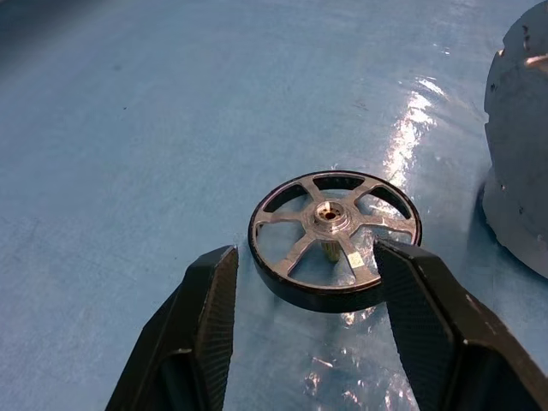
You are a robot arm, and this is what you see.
Question: Work out how far the rotor near <334, 241> is from the camera's viewpoint.
A) 21.7 cm B) 15.4 cm
Answer: B

Question: Give the depth of point <442, 194> relative to the camera.
A) 39.5 cm B) 20.6 cm
Answer: B

Question: How far does point <209, 276> sit from the rotor near <334, 241>?
A) 8.6 cm B) 53.5 cm C) 29.1 cm D) 15.8 cm
Answer: A

